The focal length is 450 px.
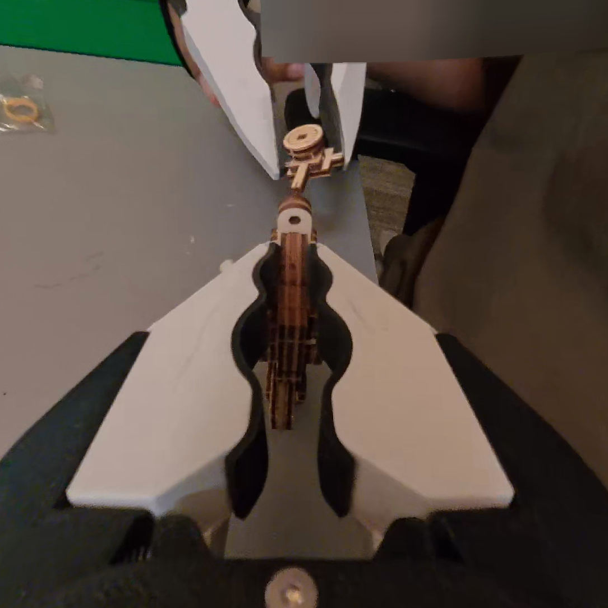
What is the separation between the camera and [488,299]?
0.856 ft

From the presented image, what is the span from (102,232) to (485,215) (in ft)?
0.76

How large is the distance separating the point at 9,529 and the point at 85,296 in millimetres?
175

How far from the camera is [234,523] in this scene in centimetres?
17.6

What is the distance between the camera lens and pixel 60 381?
0.19 metres

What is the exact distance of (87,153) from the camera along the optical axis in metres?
0.28

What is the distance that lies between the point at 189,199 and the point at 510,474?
0.26m

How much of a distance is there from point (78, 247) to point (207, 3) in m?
0.14

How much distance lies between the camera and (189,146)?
31.9 cm

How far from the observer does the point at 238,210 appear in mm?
291

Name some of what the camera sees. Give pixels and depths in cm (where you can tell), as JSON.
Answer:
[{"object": "grey worktop", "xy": [88, 193], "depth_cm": 26.3}, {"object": "yellow ring", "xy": [9, 103]}, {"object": "round disc", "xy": [304, 137], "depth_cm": 15.1}]

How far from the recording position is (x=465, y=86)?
1.150 ft

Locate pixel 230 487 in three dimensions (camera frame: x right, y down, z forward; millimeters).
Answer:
(-11, 28, 70)

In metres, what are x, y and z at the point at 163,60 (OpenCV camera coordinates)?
(-0.122, -0.212, 0.381)

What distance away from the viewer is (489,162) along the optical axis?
299mm
